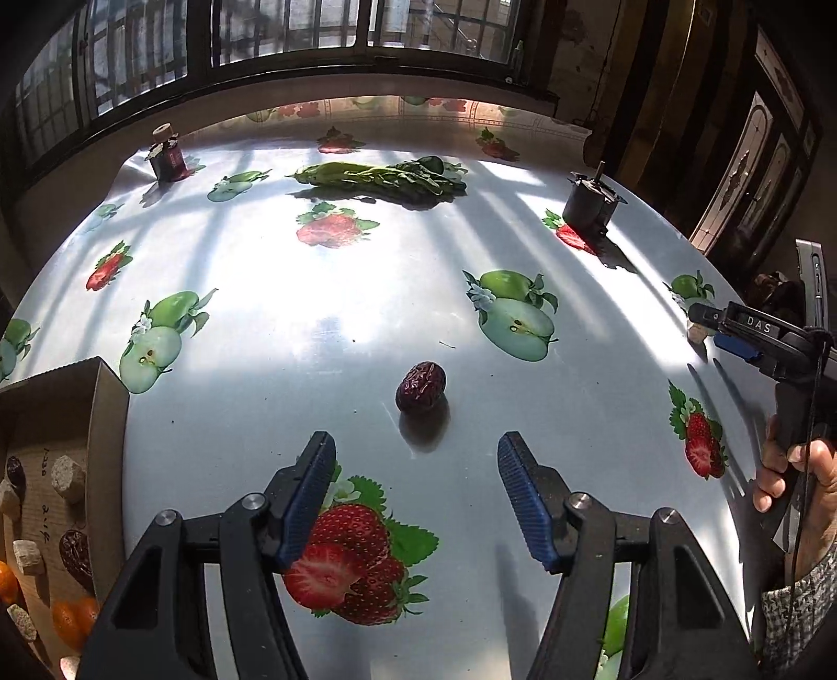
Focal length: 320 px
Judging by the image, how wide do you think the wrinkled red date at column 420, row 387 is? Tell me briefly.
I'd estimate 2.2 cm.
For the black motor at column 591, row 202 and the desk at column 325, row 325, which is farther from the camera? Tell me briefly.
It would be the black motor.
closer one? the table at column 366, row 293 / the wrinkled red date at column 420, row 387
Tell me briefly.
The wrinkled red date is the nearer one.
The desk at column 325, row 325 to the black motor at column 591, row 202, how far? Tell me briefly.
Roughly 31.0 cm in a straight line.
